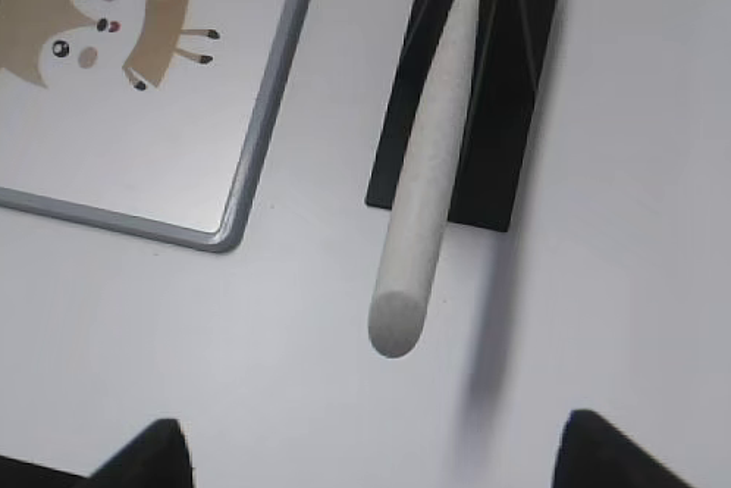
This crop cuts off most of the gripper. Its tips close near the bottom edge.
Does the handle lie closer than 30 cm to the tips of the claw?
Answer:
yes
